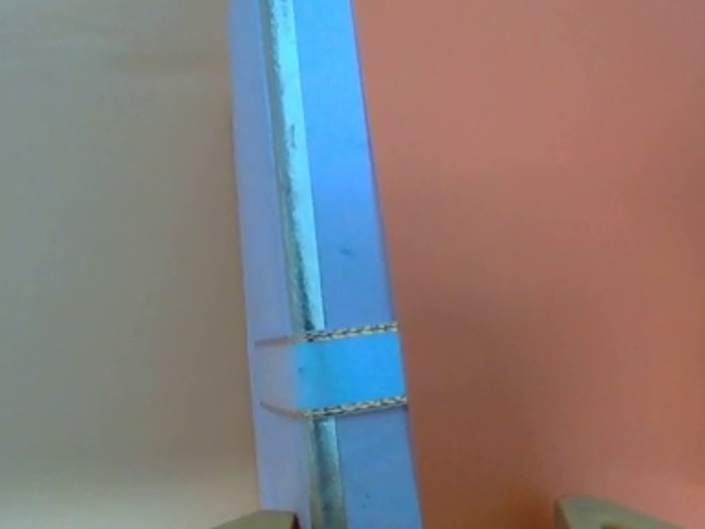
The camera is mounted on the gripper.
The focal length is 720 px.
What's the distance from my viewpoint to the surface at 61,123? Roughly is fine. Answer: Approximately 0.15 m
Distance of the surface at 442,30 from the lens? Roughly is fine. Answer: Approximately 0.09 m
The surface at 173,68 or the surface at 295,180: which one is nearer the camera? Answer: The surface at 295,180
